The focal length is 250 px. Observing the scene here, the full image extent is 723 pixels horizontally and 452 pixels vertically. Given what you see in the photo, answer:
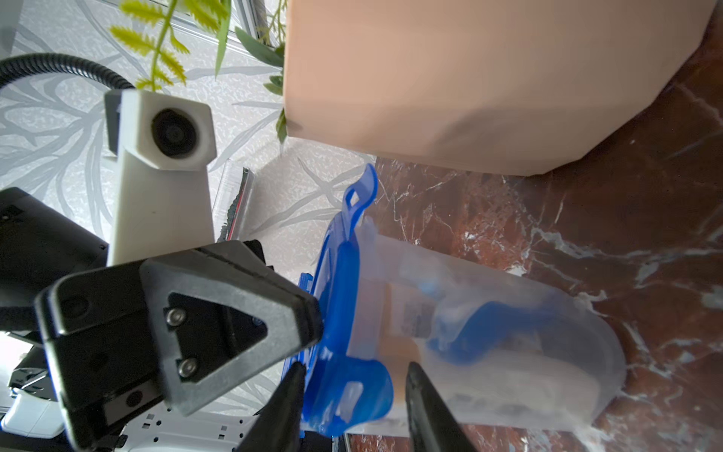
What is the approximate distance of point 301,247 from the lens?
770 mm

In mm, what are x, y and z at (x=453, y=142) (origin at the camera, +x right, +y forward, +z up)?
(60, 151, 47)

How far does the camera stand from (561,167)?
17.6cm

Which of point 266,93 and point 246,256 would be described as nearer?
point 246,256

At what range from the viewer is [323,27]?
3.83 inches

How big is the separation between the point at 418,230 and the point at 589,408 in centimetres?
25.8

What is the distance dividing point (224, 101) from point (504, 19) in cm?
78.0

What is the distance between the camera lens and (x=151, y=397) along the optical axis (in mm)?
118

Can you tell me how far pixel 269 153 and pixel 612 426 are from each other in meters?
0.774

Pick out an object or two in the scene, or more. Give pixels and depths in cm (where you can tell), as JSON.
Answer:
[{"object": "toiletry kit", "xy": [488, 325]}, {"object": "blue lid", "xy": [340, 281], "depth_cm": 9.3}, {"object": "beige flower pot", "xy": [469, 78], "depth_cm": 11.4}, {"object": "clear plastic jar", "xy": [566, 352]}]

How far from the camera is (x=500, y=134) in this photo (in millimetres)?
143

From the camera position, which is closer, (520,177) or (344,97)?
(344,97)

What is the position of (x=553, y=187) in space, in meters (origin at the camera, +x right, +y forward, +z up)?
(0.141, 0.179, 0.026)

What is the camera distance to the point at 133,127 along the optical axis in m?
0.110

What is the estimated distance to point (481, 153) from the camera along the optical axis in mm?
159

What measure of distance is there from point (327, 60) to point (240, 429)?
0.512 metres

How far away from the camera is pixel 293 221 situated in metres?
0.762

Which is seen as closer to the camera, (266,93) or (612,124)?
(612,124)
